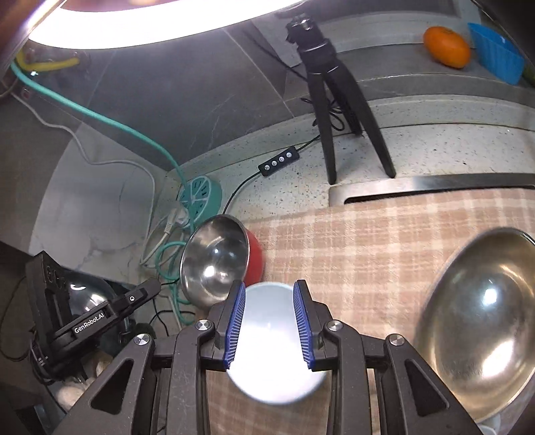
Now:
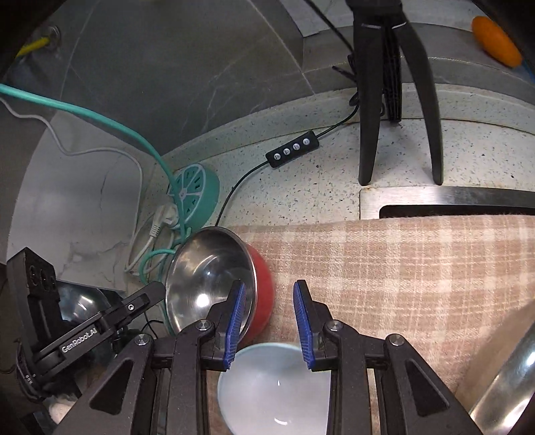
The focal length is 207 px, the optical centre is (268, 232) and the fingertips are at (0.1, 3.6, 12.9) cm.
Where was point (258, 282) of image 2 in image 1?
[252, 257]
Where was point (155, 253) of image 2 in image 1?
[170, 244]
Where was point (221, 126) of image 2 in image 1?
[223, 144]
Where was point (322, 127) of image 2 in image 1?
[301, 143]
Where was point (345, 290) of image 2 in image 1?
[315, 257]
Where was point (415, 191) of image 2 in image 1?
[372, 184]
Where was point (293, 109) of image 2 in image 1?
[278, 130]
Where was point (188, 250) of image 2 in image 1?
[201, 232]
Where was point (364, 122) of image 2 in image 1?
[322, 137]
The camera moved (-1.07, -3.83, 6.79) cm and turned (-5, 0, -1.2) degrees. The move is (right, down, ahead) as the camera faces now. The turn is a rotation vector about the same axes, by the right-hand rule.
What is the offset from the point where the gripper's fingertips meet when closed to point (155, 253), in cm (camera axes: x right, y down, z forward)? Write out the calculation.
Match in image 1: (170, 244)
Lens distortion: noticeable, but triangulation still works here
With the camera's turn undone = (170, 244) rotated by (5, 0, 1.2) degrees = (170, 224)
Disparity in y = 224 − 253 = -29 px
Pixels from centre = 224 − 232 = -8 px
Depth = (focal length × move down − pixels from centre × move ahead) / disparity = (207 × (-3.83) − (-8) × 6.79) / (-29) = (-792.81 − (-54.32)) / (-29) = -738.49 / (-29) = 25.5 cm
Right of the camera ≈ -15.6 cm
Down from the camera ≈ 2.9 cm
Offset = (right, down, depth) − fingertips = (-15.6, 2.9, 25.5) − (0.1, 3.6, 12.9) = (-15.7, -0.7, 12.6) cm
Between the fingers? no
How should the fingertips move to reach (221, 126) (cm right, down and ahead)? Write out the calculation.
Match in image 1: (223, 144)
Lens distortion: too large to triangulate
Depth by eye ≈ 28.2 cm
Right of the camera ≈ -7.1 cm
Down from the camera ≈ -16.2 cm
Offset = (right, down, depth) − fingertips = (-7.1, -16.2, 28.2) − (0.1, 3.6, 12.9) = (-7.2, -19.8, 15.3) cm
Between the fingers? no
